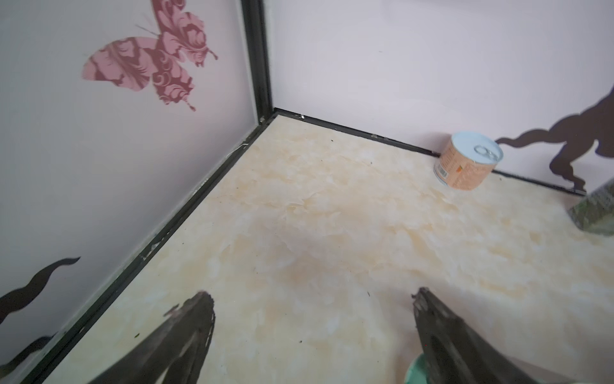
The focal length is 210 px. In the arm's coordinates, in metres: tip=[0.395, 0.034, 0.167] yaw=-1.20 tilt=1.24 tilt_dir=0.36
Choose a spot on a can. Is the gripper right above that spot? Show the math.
Can: pixel (468, 162)
Where the gripper would land: (302, 362)
Gap right in the picture ≈ 0.250 m
Gap up in the picture ≈ 0.217 m
Picture right, in the arm's axes = (cos(yaw), sin(yaw)) = (cos(-1.20), sin(-1.20)) = (0.362, -0.932)
Picture up, in the arm's axes = (-sin(yaw), cos(yaw)) = (0.932, 0.362)
Move = gap right × picture right + gap up × picture up = 0.250 × (0.362, -0.932) + 0.217 × (0.932, 0.362) = (0.293, -0.154) m
Target = tip + move = (0.395, 0.034) + (0.293, -0.154) = (0.688, -0.120) m
Distance to move = √(0.293² + (-0.154)²) = 0.331 m
Lined up (within 0.02 m)? 0.331 ≥ 0.02, so no
